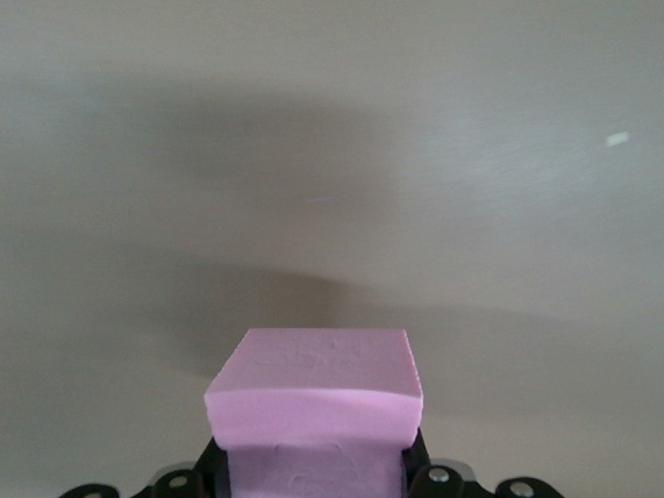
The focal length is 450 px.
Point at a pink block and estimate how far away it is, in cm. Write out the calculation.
Pixel: (314, 408)
Opposite edges: (215, 438), (413, 438)
Span in pixels = 413 - 215 = 198 px
Physical span: about 5.5 cm
Depth = focal length * physical span / span in pixels = 450 * 5.5 / 198 = 12.5 cm
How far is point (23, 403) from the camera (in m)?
0.265
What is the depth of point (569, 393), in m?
0.249
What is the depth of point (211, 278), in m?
0.239
